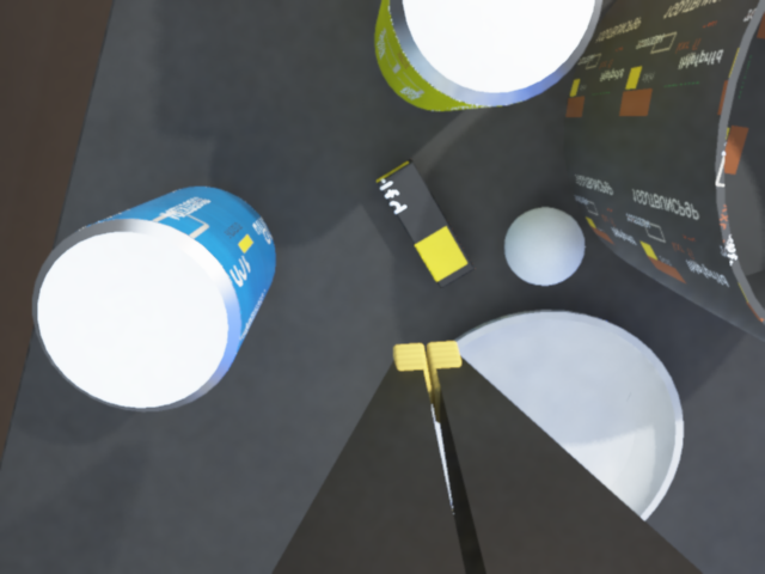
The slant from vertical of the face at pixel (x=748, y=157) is 90°.
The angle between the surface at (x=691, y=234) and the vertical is 0°.
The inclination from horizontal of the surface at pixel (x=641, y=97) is 89°.
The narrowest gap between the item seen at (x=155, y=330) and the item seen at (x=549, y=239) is 120mm.
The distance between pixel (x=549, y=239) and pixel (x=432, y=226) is 58mm.
